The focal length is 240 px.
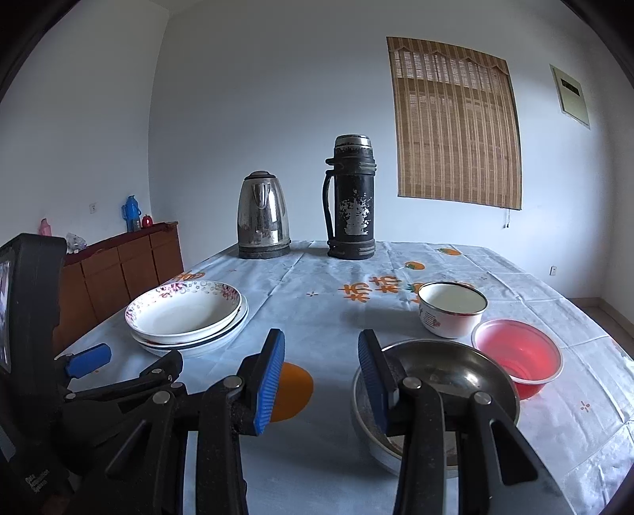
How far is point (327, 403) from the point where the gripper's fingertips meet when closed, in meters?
0.117

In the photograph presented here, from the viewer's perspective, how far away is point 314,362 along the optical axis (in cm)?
26.6

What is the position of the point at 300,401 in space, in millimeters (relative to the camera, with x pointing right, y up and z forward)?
(-18, -123, 210)

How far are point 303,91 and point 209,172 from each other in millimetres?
1127

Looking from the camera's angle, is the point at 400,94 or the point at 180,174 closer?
the point at 400,94

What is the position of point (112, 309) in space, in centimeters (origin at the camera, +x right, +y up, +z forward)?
(-170.2, -30.2, 144.6)

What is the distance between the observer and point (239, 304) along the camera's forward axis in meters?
0.304

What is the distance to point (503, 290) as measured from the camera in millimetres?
417

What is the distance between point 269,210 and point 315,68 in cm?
175.9

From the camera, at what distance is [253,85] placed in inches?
64.31

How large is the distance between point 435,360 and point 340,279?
329mm

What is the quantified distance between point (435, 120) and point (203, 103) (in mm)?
2131

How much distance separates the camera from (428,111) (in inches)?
59.48

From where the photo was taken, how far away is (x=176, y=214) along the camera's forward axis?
2198 millimetres

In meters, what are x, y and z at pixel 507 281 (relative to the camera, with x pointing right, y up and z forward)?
(0.449, -0.022, 0.457)

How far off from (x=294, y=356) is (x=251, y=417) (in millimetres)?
218

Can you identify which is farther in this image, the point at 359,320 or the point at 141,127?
the point at 141,127

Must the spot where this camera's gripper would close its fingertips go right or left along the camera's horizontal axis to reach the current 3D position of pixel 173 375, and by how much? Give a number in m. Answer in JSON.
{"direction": "left", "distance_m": 0.101}

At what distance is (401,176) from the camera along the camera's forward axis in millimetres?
1745

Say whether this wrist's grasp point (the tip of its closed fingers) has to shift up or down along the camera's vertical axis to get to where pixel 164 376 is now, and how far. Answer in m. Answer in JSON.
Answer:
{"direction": "down", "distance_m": 0.025}

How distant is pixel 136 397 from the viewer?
8.2 cm

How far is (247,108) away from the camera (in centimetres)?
172.0

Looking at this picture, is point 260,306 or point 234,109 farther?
point 234,109

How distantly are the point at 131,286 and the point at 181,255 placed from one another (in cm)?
75.1

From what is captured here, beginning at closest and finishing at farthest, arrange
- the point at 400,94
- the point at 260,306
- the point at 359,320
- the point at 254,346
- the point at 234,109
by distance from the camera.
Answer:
the point at 254,346
the point at 359,320
the point at 260,306
the point at 400,94
the point at 234,109

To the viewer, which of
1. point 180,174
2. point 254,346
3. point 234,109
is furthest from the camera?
point 180,174

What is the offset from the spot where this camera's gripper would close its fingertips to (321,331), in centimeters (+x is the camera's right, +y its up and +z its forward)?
(0.2, -4.4, 19.9)
